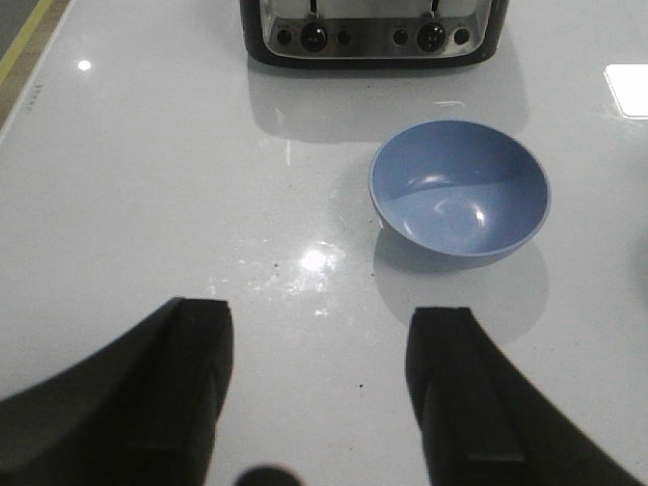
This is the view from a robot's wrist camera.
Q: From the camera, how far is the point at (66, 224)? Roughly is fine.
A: 44 cm
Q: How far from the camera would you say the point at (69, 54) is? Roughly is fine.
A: 57 cm
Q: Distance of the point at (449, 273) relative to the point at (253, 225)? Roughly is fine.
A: 17 cm
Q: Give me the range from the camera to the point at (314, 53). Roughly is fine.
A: 51 cm
